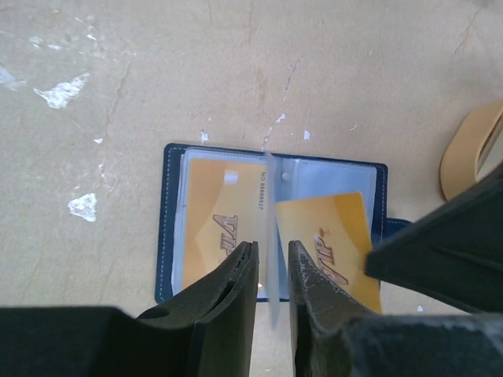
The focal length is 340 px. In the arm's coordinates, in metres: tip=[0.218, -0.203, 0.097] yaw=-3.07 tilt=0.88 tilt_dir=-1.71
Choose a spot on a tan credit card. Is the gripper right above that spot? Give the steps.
Tan credit card: pixel (225, 192)
Where the gripper would land: (246, 231)
Gap right in the image ~ -0.015 m
Gap up in the image ~ 0.026 m
Image right, in the arm's axes = (cos(yaw), sin(yaw)) = (cos(-3.07), sin(-3.07)) = (-0.997, -0.072)
Image up, in the arm's axes = (-sin(yaw), cos(yaw)) = (0.072, -0.997)
Move = gap right * image right + gap up * image up = -0.015 * (-0.997, -0.072) + 0.026 * (0.072, -0.997) = (0.017, -0.025) m
Target = tip + move = (0.218, -0.203) + (0.017, -0.025) = (0.235, -0.228) m
Distance to move = sqrt(0.017**2 + (-0.025)**2) = 0.030 m
Lined up (within 0.02 m)? 0.030 >= 0.02, so no
